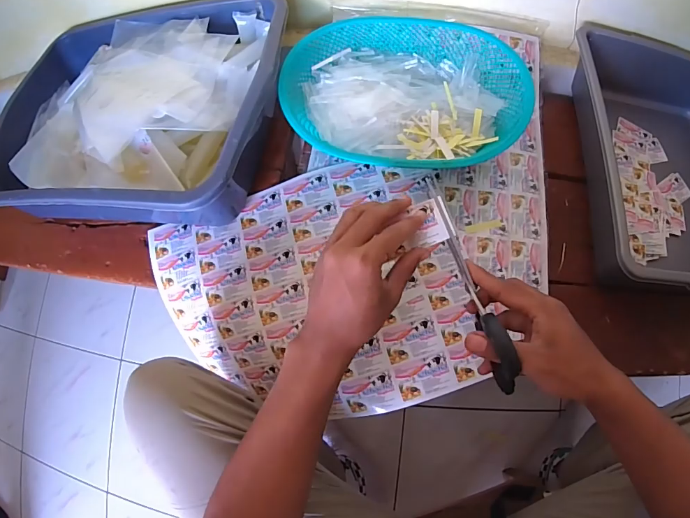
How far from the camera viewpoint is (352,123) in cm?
50.9

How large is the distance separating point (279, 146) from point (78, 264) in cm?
37.0

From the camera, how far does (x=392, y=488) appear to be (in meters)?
0.70

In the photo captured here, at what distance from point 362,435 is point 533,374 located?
0.48m

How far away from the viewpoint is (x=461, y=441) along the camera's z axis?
0.73m

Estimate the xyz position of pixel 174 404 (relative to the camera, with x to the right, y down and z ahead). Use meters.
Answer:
(-0.160, 0.134, 0.361)

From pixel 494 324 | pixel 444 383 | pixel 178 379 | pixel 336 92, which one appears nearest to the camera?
pixel 494 324

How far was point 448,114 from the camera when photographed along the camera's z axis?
53.6cm

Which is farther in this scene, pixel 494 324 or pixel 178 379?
pixel 178 379

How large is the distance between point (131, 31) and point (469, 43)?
21.17 inches

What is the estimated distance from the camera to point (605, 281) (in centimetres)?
48.7

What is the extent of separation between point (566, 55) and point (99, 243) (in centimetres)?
79.4

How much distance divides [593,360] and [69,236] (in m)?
0.74

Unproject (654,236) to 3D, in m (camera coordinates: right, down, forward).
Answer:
(0.433, -0.034, 0.487)

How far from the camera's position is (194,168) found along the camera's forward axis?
1.662 feet

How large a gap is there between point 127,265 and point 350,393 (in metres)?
0.36

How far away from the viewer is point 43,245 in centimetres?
60.8

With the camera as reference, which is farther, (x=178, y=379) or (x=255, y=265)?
(x=255, y=265)

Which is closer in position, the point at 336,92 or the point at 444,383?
the point at 444,383

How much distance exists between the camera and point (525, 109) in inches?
18.19

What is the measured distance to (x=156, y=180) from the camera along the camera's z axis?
501 millimetres

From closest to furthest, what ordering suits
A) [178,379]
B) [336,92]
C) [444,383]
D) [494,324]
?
[494,324] < [178,379] < [444,383] < [336,92]

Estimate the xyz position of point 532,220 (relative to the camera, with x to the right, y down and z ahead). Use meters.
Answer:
(0.244, -0.051, 0.522)
